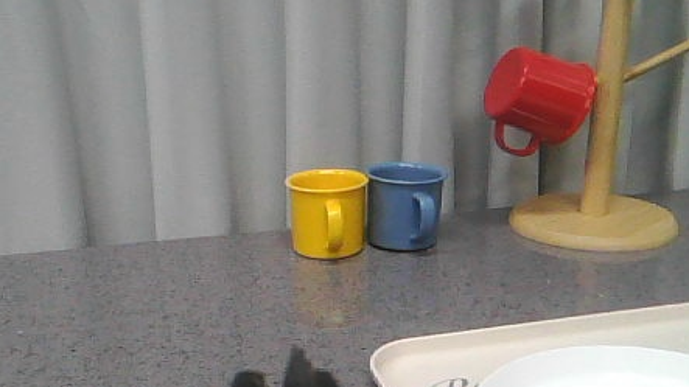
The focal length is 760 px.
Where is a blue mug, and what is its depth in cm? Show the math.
Pixel: (405, 188)
Opposite edges: (369, 205), (440, 205)
Apparent span = 440 − 369 = 71 px
True span ≈ 6.5 cm
Distance from the camera = focal length × true span / apparent span = 760 × 6.5 / 71 = 69.6 cm
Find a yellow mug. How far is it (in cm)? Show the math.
Pixel: (325, 196)
Opposite edges: (291, 214), (364, 214)
Apparent span = 364 − 291 = 73 px
True span ≈ 6.7 cm
Distance from the camera = focal length × true span / apparent span = 760 × 6.7 / 73 = 69.8 cm
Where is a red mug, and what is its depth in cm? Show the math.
Pixel: (540, 92)
Opposite edges: (485, 91), (584, 119)
Apparent span = √((584 − 485)² + (119 − 91)²) = 103 px
True span ≈ 9.2 cm
Distance from the camera = focal length × true span / apparent span = 760 × 9.2 / 103 = 67.9 cm
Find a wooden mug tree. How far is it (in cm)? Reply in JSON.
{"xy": [599, 219], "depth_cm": 73.1}
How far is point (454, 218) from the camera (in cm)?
79.7
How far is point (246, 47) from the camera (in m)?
0.734
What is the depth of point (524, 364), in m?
0.454
